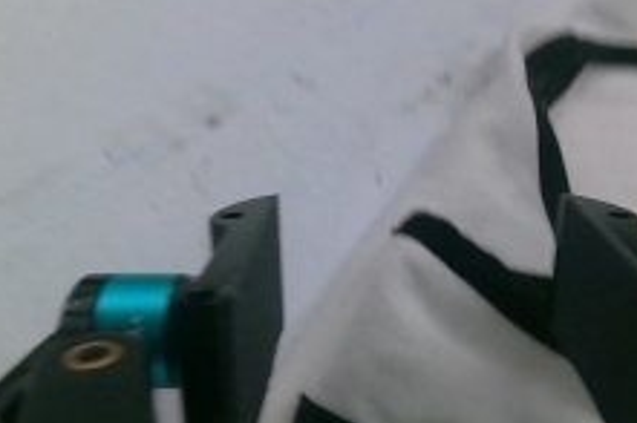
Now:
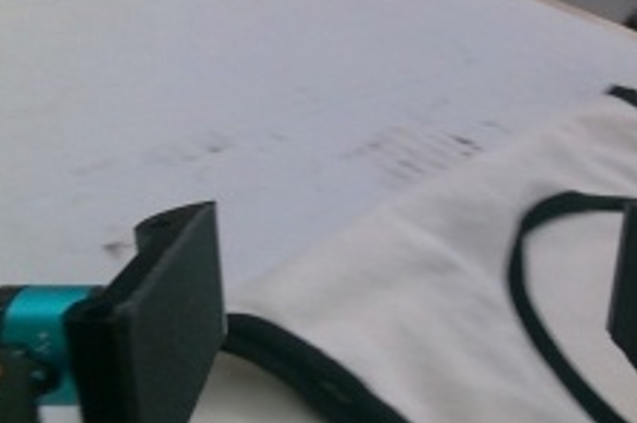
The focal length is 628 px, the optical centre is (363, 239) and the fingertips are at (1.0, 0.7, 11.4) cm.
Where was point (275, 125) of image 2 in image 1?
[295, 56]
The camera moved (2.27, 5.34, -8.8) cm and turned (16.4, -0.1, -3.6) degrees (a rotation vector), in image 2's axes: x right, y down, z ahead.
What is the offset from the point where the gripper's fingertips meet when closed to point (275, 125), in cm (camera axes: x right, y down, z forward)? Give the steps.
In image 1: (295, 56)
Lens distortion: small
Without the rotation = (295, 56) rotated by (-16.4, 0.1, 3.6) degrees = (304, 237)
Disparity in y = 237 - 125 = 112 px
Pixels from centre = 237 - 239 = -2 px
Depth = (focal length * move down - pixels from centre * move ahead) / disparity = (628 * 5.34 - (-2) * (-8.8)) / 112 = (3353.52 - 17.6) / 112 = 3335.92 / 112 = 29.8 cm
Right of the camera = (x - centre x) * depth / focal length = (275 - 363) * 29.8 / 628 = -4.2 cm
Down from the camera = (y - centre y) * depth / focal length = (125 - 239) * 29.8 / 628 = -5.4 cm
Offset = (right, down, depth) - fingertips = (-4.2, -5.4, 29.8) - (1.0, 0.7, 11.4) = (-5.2, -6.1, 18.4) cm
Would closing now pinch that exact spot? no
